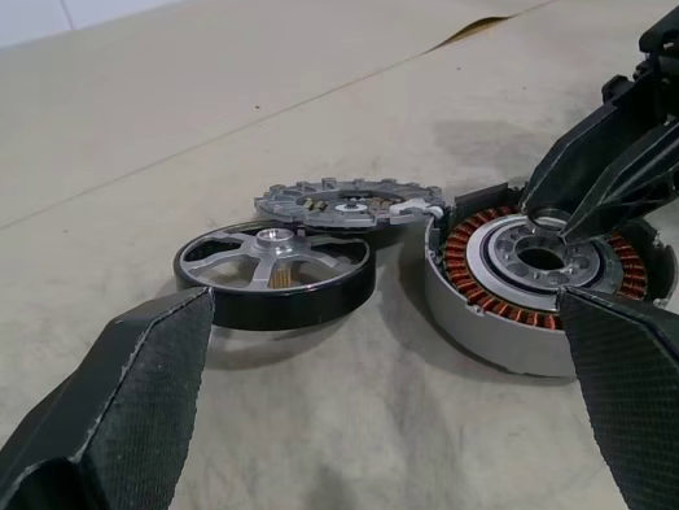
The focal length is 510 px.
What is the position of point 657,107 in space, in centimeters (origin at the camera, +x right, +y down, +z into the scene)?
(11.6, -5.4, 18.0)

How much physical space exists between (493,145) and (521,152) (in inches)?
0.63

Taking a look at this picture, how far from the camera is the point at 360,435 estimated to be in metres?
0.146

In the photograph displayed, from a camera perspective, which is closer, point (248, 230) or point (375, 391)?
point (375, 391)

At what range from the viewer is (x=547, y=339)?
142 mm

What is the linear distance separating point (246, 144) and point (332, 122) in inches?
2.20

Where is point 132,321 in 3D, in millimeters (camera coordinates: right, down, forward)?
(-32, 10, 77)

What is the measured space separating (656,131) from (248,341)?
151mm

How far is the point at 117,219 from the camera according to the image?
250mm

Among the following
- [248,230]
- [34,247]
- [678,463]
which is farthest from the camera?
[34,247]

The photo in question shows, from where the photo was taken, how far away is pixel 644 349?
7.3 cm

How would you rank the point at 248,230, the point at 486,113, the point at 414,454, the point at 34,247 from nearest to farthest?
the point at 414,454, the point at 248,230, the point at 34,247, the point at 486,113

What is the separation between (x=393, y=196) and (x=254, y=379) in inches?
3.96

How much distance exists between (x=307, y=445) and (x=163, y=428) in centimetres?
7.7

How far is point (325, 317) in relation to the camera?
6.15 inches

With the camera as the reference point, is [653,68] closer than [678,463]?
No

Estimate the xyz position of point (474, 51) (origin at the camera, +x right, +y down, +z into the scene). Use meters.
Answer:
(0.109, -0.164, 0.403)

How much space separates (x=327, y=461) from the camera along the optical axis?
0.461ft

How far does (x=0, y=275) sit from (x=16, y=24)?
0.464 metres

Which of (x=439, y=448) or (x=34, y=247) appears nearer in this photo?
(x=439, y=448)

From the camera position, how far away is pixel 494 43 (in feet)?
1.355

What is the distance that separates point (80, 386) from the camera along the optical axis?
6.4cm

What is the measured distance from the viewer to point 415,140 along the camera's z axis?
29.0 centimetres
